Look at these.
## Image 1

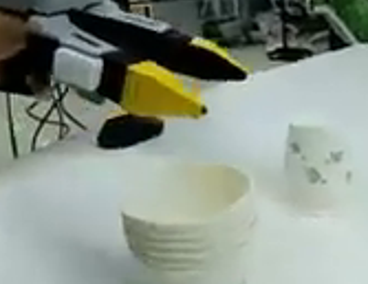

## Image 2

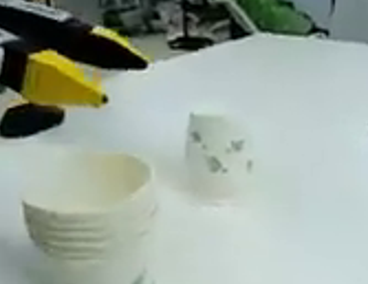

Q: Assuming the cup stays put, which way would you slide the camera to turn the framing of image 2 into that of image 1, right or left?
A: left
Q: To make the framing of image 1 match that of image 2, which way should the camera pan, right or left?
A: right
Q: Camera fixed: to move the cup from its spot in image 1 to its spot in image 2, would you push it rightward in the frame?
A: no
